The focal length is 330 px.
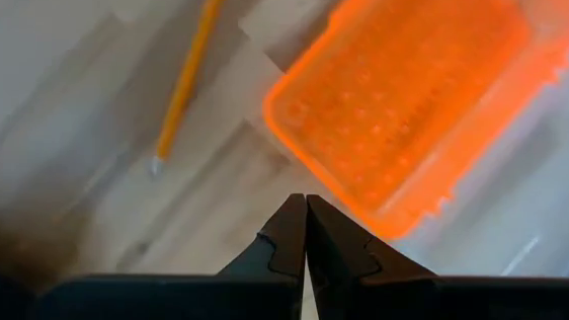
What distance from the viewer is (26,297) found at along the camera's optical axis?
19.4 cm

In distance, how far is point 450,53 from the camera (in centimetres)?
24.0

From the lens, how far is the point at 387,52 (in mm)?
229

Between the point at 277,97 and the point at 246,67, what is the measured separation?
28 mm

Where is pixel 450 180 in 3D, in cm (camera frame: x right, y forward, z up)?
(11.4, 22.7, -1.4)

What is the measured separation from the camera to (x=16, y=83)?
0.590 ft

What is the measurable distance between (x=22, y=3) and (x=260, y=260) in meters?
0.206

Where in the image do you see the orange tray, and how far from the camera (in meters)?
[430, 90], 0.241 meters

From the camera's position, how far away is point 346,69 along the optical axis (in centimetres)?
22.4

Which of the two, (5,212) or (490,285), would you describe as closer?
(490,285)

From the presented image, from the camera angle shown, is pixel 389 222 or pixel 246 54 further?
pixel 389 222

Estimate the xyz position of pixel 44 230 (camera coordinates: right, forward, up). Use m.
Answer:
(-0.146, 0.197, -0.043)

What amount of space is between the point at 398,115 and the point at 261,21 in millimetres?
117

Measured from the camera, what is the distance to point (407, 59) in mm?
233

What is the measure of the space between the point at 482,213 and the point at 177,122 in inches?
9.95

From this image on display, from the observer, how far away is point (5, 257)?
0.636 feet

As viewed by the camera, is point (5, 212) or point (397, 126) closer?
point (5, 212)

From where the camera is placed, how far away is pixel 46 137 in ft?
0.617
